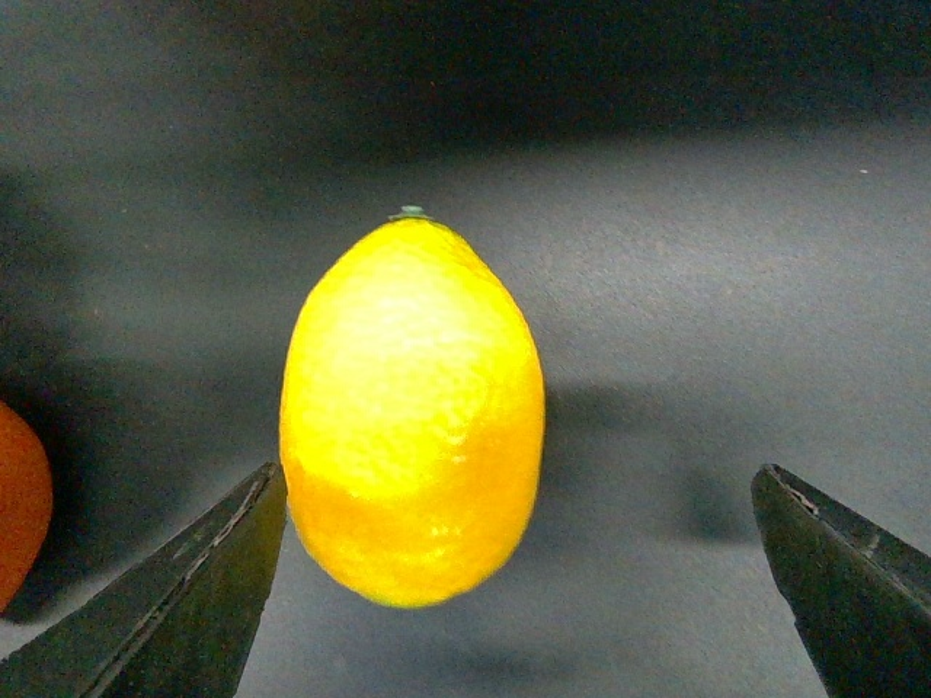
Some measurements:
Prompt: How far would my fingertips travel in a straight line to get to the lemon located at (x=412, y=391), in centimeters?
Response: Approximately 2.4 cm

